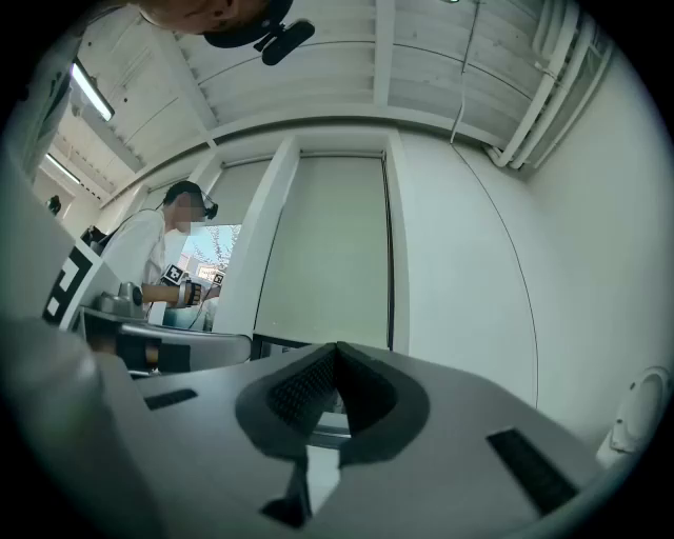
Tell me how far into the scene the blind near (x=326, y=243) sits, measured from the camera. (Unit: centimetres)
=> 91.4
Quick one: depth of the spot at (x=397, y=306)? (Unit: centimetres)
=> 73.0
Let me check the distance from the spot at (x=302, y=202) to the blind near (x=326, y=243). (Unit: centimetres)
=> 36.8
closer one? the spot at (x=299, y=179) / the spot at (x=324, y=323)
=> spot at (x=324, y=323)
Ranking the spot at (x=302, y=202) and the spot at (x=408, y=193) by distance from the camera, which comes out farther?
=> spot at (x=302, y=202)
